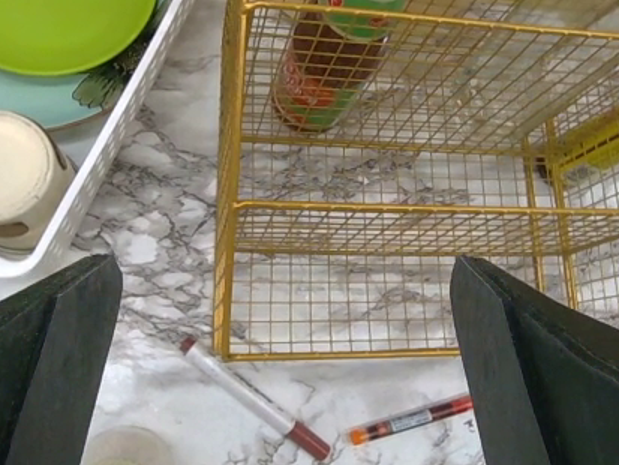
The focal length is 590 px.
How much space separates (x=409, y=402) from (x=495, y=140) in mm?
213

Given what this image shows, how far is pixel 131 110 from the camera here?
0.383 metres

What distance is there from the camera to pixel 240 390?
401 mm

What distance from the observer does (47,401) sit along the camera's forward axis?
4.35 inches

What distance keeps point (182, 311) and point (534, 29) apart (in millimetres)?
282

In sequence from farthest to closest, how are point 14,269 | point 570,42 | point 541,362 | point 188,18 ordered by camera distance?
point 188,18 → point 14,269 → point 570,42 → point 541,362

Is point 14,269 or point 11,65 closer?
point 14,269

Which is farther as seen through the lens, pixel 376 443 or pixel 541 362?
pixel 376 443

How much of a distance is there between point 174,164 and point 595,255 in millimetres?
344

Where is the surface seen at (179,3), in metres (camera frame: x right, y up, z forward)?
(-0.083, 0.145, 0.362)

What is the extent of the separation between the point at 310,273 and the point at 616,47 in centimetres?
24.4

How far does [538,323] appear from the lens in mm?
98

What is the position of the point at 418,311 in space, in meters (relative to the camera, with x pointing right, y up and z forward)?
(0.081, -0.058, 0.442)

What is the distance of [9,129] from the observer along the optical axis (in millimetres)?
323

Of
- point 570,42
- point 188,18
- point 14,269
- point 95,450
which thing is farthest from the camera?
point 188,18

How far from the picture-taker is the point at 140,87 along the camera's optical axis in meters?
0.370

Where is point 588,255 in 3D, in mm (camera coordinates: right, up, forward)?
(228, -19, 480)

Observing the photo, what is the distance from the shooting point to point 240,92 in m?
0.255

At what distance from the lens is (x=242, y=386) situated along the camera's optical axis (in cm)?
40.2

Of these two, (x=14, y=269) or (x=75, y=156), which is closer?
(x=14, y=269)

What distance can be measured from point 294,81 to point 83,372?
250 mm

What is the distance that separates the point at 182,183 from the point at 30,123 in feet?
0.398

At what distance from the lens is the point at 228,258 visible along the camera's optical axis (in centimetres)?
27.7
